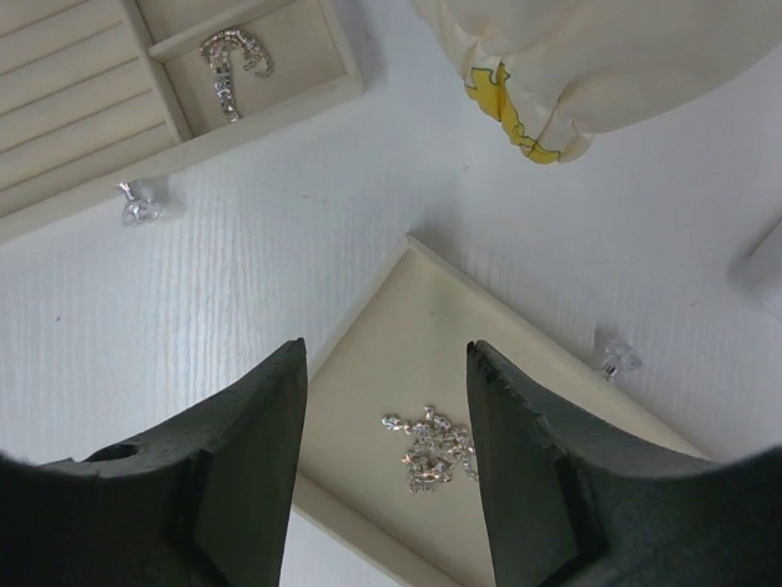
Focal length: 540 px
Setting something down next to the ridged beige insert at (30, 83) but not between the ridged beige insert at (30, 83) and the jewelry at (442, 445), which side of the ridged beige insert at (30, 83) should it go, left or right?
Left.
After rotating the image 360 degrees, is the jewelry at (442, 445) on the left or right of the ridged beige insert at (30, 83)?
Right.
